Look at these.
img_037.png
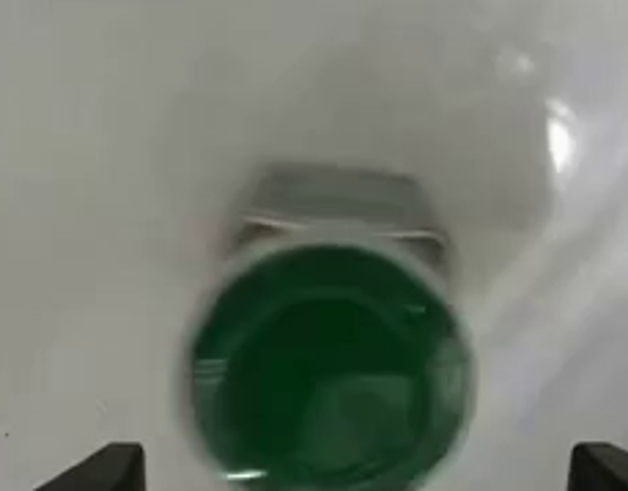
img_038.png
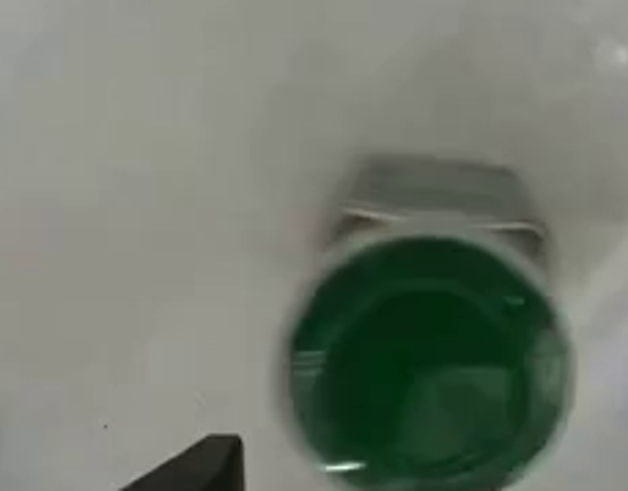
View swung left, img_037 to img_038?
yes
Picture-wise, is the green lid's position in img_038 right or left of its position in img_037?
right
